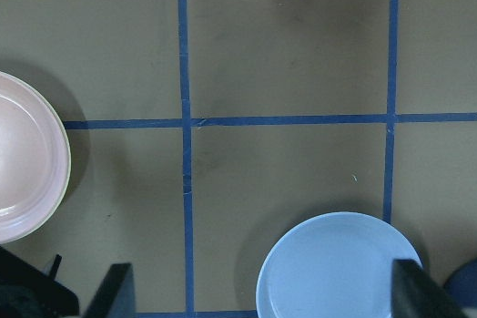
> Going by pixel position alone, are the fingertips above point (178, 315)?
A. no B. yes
B
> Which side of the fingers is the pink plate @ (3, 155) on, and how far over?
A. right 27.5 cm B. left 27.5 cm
B
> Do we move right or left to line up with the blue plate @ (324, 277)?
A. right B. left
A
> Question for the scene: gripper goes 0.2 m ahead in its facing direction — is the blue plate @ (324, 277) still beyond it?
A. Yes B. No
A
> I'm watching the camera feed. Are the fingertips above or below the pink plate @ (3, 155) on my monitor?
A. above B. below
B
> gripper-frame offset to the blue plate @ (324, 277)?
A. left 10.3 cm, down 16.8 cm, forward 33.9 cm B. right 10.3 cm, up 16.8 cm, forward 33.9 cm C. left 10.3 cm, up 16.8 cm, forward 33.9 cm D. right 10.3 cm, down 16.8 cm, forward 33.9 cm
D
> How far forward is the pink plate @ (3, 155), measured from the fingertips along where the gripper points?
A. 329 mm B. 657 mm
A
